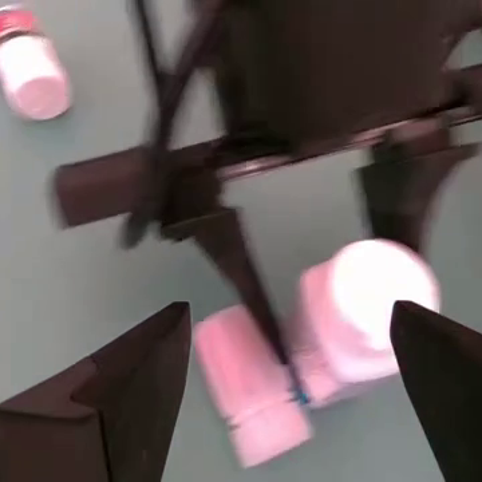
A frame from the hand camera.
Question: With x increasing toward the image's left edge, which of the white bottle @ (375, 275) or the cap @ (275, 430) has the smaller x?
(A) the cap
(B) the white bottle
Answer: (B)

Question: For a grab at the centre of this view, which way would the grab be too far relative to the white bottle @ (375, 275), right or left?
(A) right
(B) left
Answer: (B)

